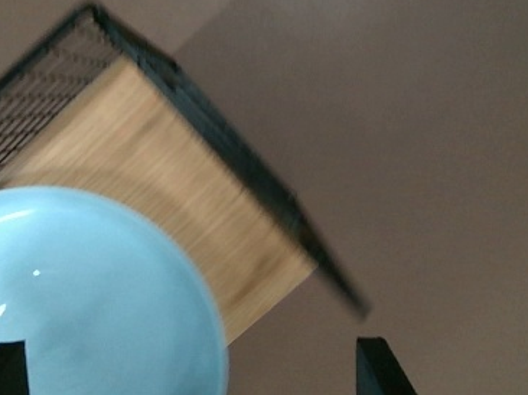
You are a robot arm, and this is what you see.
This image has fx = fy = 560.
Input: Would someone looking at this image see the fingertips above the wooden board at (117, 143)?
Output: No.
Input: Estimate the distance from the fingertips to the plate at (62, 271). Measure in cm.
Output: 14.5 centimeters away.
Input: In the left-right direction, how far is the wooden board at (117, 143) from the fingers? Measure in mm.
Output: Around 45 millimeters to the left.
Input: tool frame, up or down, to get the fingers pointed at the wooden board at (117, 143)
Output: Shift up.
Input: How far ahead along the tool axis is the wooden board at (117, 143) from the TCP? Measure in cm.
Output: It's 13.2 centimeters.
